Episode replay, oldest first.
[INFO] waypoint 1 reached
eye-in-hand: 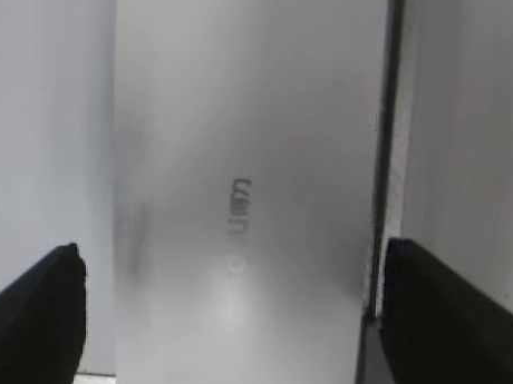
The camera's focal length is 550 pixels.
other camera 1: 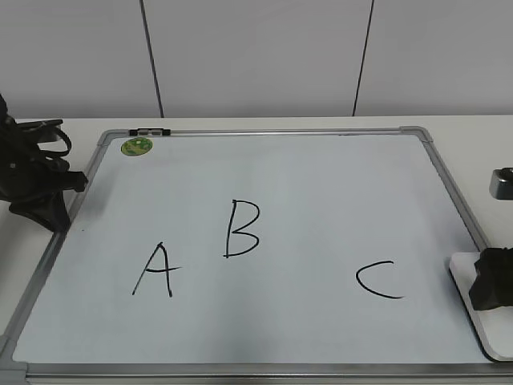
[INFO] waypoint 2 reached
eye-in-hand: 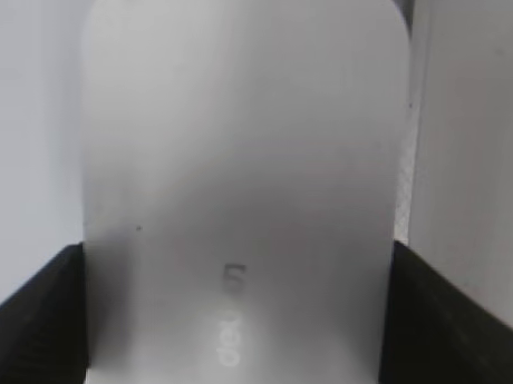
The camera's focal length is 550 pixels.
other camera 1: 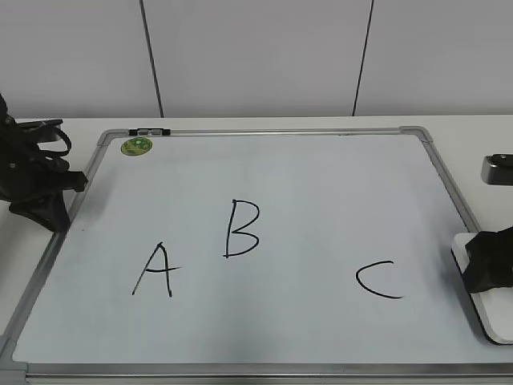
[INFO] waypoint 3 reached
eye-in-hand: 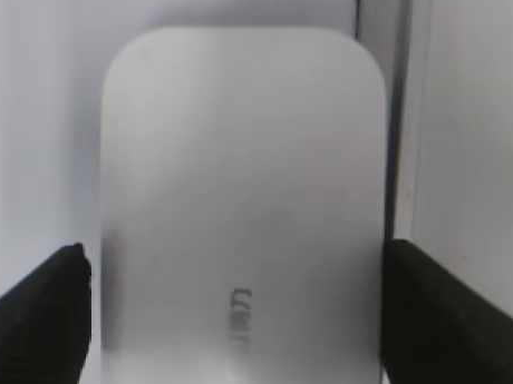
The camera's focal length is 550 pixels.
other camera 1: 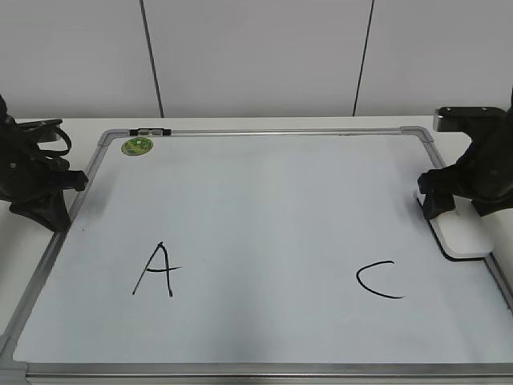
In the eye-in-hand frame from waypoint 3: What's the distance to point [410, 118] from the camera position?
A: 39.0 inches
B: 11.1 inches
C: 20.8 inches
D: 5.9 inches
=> D
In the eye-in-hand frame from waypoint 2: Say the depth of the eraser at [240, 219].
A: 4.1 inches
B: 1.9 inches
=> A
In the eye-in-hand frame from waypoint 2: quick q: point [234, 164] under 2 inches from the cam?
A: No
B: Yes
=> A
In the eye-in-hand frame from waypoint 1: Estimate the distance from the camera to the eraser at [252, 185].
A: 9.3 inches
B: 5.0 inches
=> B
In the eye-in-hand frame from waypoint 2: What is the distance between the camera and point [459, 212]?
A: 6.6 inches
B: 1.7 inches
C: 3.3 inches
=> A
